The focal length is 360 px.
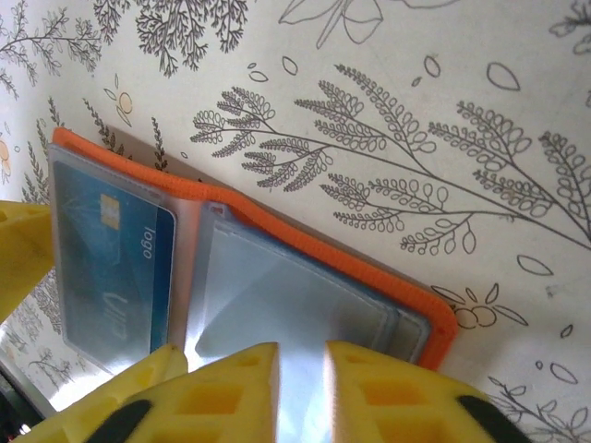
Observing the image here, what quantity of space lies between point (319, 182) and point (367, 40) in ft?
0.113

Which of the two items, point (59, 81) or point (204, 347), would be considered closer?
point (204, 347)

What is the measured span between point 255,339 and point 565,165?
87 mm

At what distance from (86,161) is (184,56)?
1.89 inches

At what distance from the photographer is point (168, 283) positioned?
118mm

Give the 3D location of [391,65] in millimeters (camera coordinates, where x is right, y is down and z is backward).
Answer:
(20, -33, -76)

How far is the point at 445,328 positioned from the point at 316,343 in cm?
3.3

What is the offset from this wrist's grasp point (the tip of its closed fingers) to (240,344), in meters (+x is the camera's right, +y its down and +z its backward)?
(-0.019, 0.003, -0.018)

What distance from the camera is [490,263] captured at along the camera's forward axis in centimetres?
7.5

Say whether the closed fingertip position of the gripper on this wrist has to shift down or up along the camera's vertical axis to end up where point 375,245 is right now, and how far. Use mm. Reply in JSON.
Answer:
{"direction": "up", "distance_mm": 30}

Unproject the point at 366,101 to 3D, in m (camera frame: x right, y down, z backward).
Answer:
(0.015, -0.027, -0.081)

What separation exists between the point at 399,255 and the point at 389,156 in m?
0.024

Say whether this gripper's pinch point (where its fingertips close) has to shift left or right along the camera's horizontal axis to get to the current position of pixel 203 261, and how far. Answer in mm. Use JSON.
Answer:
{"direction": "left", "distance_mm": 30}

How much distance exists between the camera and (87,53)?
0.441 feet

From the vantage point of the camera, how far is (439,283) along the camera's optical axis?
0.271ft

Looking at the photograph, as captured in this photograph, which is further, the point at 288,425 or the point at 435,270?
the point at 288,425

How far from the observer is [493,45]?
66 mm

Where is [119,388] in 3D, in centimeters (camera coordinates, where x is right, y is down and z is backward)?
(-5.0, 4.7, -10.1)

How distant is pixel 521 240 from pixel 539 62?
0.033 m

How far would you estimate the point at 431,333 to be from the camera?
84mm

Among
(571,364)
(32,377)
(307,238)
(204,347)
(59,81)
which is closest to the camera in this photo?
(571,364)

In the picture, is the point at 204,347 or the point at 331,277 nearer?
the point at 331,277

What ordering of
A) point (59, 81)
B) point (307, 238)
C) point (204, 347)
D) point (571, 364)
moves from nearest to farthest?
point (571, 364), point (307, 238), point (204, 347), point (59, 81)

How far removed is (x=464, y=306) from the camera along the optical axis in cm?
8.1

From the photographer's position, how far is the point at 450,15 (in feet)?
0.223

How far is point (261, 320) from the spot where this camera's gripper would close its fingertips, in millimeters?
18

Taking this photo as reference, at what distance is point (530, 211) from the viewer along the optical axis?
69 mm
